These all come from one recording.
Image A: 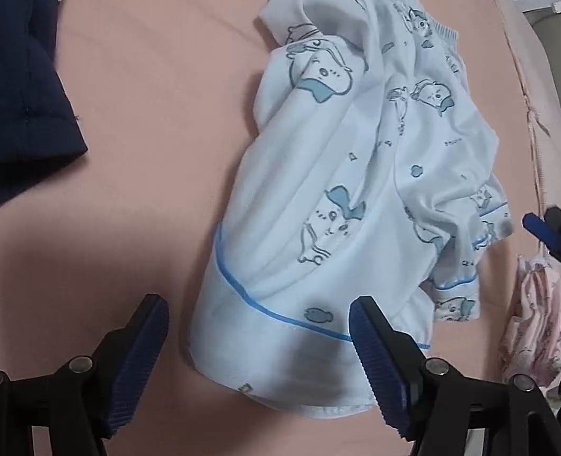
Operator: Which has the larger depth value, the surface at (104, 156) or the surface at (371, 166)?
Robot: the surface at (371, 166)
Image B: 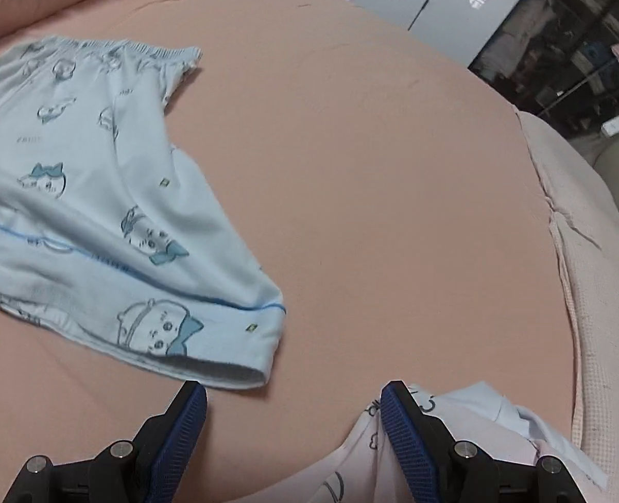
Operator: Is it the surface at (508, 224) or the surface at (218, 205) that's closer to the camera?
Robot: the surface at (218, 205)
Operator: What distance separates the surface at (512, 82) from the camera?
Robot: around 128.9 centimeters
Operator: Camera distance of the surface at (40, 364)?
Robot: around 10.3 centimeters
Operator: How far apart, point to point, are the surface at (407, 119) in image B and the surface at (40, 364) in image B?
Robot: around 40.7 centimeters
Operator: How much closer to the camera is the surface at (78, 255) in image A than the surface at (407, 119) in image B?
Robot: 22.7 centimeters
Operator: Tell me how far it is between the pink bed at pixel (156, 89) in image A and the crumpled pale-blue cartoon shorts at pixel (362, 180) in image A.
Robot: around 11.6 centimeters
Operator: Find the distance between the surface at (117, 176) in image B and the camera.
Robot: around 15.0 centimeters
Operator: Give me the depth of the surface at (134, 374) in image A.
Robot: around 7.5 centimeters
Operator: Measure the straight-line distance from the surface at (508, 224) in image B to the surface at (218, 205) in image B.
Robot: around 31.9 centimeters
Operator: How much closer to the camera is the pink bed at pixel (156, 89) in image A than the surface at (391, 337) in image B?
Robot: 3.1 centimeters
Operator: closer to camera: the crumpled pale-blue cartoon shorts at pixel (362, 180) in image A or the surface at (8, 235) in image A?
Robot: the surface at (8, 235) in image A
